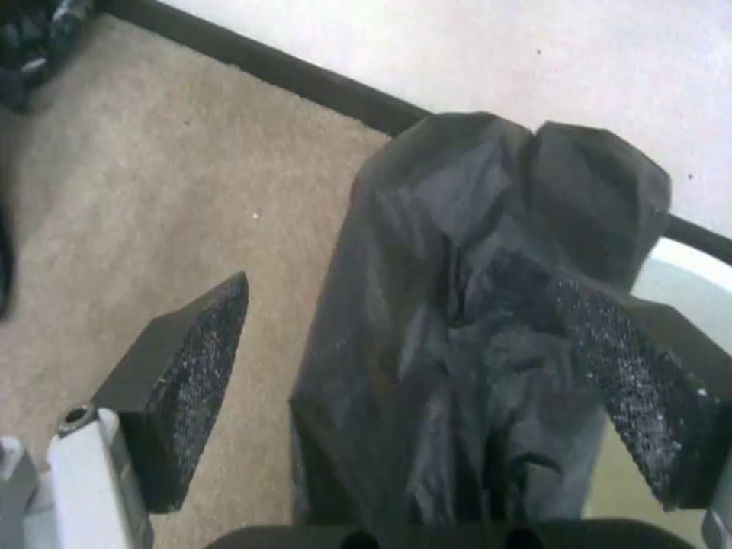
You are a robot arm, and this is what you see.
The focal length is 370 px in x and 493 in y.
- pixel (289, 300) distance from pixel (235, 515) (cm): 19.9
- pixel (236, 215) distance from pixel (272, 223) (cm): 5.4
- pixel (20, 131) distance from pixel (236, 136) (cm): 33.5
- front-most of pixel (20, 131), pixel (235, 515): pixel (235, 515)
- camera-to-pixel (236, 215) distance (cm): 53.0
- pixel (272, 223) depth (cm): 52.6
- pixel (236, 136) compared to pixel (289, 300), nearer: pixel (289, 300)
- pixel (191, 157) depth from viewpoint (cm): 55.8
